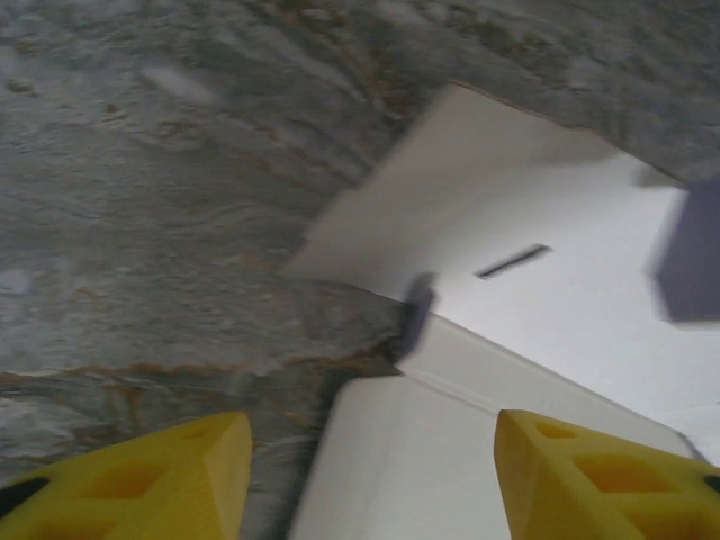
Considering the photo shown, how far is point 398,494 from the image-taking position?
0.723 ft

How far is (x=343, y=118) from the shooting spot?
0.824 ft

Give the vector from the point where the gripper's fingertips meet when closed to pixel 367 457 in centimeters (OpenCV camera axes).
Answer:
(0.0, 5.7, 12.4)

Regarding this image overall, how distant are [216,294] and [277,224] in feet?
0.151

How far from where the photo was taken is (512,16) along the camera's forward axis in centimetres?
33.7

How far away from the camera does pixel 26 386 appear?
0.165 metres

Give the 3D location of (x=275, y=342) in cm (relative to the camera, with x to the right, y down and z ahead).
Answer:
(-4.3, 3.4, 20.9)

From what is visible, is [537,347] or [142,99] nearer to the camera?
[142,99]

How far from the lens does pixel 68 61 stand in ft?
0.637

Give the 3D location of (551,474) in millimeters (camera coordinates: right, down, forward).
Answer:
(28, 31, 66)

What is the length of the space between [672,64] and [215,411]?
1.677 feet

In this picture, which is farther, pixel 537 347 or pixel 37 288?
pixel 537 347

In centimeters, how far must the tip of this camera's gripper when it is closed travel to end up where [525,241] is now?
11.0

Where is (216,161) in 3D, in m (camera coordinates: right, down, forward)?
(-0.073, -0.053, 0.214)

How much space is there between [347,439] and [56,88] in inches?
8.11

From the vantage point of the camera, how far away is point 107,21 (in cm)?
20.5

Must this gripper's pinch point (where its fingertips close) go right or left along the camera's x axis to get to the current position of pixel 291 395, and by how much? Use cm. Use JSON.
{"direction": "left", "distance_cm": 3.6}

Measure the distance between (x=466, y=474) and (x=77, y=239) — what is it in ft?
0.728

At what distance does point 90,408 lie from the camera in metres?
0.173

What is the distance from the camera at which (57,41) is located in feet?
0.637

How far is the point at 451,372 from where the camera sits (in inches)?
9.77

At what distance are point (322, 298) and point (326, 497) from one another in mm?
94

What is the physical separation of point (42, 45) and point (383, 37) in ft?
0.594

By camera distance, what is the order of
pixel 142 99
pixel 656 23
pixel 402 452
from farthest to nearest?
pixel 656 23
pixel 402 452
pixel 142 99

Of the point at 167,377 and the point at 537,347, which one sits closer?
the point at 167,377

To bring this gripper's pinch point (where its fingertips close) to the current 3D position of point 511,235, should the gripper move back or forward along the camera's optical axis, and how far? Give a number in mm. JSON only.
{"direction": "forward", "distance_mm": 77}

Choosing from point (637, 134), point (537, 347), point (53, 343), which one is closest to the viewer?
point (53, 343)
